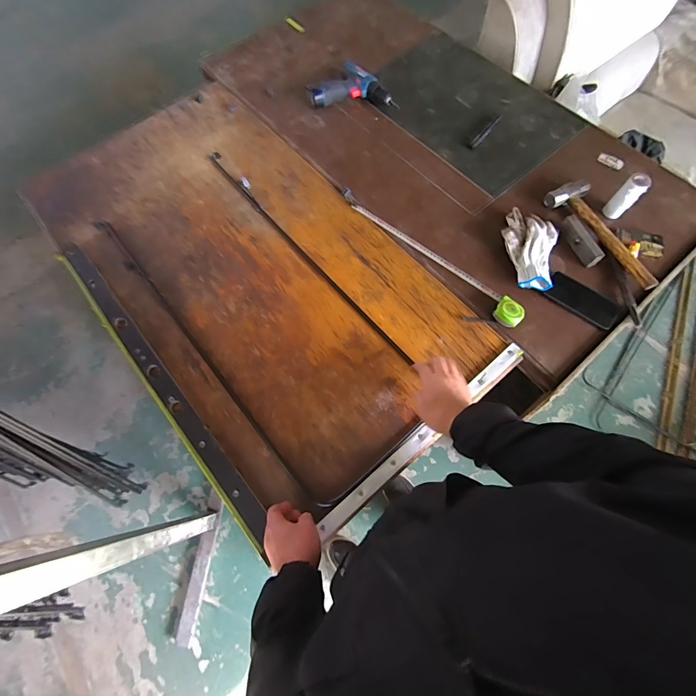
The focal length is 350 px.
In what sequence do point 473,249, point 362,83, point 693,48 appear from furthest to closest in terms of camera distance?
point 693,48 → point 362,83 → point 473,249

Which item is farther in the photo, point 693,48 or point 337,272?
point 693,48

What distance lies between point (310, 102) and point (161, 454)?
1378 millimetres

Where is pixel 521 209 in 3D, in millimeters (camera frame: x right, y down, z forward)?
(426, -340, 861)

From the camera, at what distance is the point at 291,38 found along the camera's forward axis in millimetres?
1186

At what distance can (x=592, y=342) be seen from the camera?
734 mm

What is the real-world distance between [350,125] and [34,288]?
67.67 inches

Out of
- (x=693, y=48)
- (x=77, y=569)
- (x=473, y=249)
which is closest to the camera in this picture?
(x=77, y=569)

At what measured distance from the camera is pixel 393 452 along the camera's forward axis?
2.261 ft

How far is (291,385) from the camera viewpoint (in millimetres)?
739

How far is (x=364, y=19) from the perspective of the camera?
3.710 feet

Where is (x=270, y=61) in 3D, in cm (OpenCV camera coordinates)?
(-24.1, -89.5, 109.4)

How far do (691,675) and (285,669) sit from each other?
0.334 meters

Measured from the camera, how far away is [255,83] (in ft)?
3.471

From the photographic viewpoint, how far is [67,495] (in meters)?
1.376

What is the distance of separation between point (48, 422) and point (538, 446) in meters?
1.836

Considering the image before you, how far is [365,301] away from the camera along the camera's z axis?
79.9 centimetres

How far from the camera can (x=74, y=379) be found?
5.180 feet

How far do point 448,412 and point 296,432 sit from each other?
30.2 centimetres

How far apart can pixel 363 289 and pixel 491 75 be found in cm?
79.7

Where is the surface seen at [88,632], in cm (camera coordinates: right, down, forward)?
(-89.8, 98.3, 121.1)

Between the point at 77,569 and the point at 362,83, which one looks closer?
the point at 77,569
